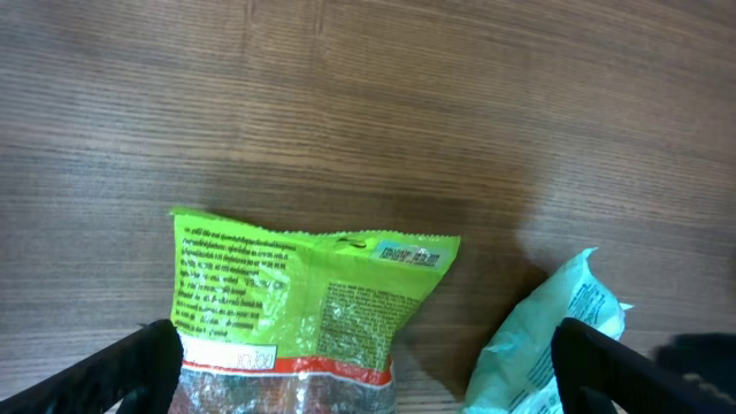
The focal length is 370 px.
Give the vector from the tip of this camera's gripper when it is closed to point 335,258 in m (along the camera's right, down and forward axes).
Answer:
(-0.016, -0.009, 0.093)

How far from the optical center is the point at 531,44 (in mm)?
239

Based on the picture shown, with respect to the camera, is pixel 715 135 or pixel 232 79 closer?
pixel 232 79

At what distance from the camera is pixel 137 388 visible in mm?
80

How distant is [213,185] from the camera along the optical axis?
0.642 ft

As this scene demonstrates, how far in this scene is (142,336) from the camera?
0.081m

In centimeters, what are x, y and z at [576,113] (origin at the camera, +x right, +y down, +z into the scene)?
(14.1, -6.4, 25.1)

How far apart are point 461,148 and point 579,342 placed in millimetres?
162

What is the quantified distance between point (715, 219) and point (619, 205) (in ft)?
0.319

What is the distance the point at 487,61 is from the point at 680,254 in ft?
0.704

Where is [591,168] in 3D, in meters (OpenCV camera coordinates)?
(0.154, -0.028, 0.257)

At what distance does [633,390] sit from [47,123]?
239 mm

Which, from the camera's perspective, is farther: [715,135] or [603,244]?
[715,135]

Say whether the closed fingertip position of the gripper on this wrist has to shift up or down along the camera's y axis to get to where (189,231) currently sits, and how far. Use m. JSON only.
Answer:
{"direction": "up", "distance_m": 0.023}

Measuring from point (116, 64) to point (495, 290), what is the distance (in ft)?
0.815

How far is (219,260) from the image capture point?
0.173m

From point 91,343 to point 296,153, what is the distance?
0.141m

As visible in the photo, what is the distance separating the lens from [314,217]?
0.211 metres

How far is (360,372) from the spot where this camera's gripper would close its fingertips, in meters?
0.103

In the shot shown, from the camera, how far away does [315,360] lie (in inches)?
7.18

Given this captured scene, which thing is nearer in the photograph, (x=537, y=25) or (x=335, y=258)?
(x=335, y=258)

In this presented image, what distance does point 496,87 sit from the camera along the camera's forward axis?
0.235 metres

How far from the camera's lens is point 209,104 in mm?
193

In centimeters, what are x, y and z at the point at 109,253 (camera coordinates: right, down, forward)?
(-13.0, 2.3, 18.5)

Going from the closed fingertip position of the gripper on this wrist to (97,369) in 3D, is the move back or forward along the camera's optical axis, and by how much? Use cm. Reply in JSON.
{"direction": "back", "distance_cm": 2.7}

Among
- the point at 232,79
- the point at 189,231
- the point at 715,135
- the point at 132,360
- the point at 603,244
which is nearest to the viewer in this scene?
the point at 132,360

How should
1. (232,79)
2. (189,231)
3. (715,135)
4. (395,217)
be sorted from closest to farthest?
(189,231)
(232,79)
(395,217)
(715,135)
